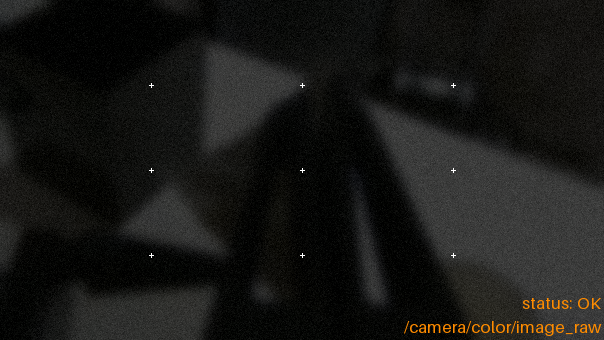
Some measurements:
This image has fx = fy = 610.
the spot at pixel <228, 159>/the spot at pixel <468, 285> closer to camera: the spot at pixel <228, 159>
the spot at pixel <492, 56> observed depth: 62.7 inches
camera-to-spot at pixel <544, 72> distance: 61.6 inches
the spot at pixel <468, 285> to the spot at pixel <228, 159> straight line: 13.3 inches
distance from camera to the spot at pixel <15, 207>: 21.5 inches
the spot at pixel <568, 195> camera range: 25.0 inches
